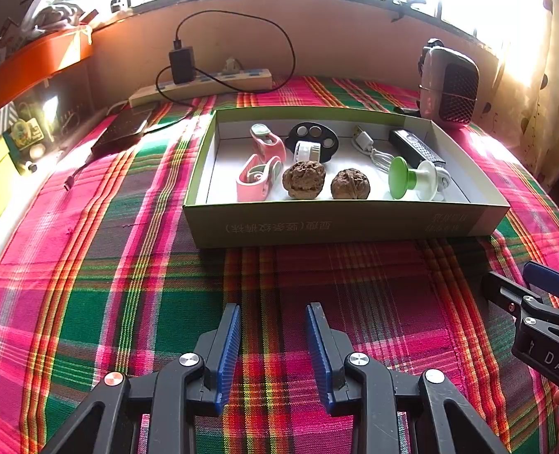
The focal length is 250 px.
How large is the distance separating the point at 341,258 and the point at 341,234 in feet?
0.048

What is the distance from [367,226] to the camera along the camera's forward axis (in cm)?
14.8

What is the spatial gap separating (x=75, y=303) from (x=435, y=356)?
22.2 cm

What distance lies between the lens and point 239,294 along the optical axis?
0.439ft

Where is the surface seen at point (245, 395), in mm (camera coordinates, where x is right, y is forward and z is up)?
(-15, 97, -76)

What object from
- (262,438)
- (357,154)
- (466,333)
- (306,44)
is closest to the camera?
(262,438)

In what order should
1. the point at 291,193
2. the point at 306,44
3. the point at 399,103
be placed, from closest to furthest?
the point at 291,193
the point at 399,103
the point at 306,44

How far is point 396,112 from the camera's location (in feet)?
1.159

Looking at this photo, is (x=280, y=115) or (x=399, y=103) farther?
(x=399, y=103)

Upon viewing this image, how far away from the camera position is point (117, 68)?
39.3cm

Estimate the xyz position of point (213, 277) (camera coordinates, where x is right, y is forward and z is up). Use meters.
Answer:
(-0.038, 0.141, -0.029)

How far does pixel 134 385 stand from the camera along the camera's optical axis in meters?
0.062

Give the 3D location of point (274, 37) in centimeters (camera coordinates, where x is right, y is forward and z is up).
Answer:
(-0.8, 41.9, 39.3)

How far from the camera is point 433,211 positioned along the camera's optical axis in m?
0.141

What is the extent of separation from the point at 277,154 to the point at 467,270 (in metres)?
0.173

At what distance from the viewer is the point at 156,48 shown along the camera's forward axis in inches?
15.37

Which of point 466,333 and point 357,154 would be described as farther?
point 357,154

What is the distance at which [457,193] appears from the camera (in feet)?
0.667

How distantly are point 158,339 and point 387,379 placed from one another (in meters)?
0.111

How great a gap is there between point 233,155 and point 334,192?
0.350 feet

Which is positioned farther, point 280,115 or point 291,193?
point 280,115

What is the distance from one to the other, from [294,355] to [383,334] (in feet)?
0.158

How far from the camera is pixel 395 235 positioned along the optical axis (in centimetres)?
15.7
